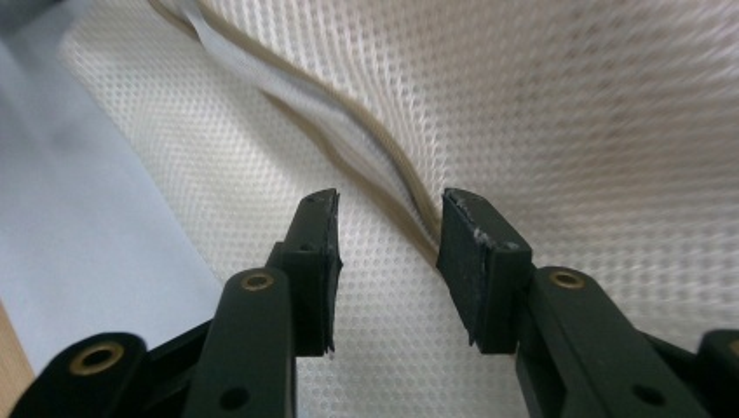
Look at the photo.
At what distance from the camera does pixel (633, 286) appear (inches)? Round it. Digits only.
4
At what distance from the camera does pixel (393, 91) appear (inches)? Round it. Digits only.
5
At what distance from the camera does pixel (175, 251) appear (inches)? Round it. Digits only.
6
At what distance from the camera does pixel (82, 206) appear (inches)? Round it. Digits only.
7
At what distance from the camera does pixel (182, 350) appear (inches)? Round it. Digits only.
3
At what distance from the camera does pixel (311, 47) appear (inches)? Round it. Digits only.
5
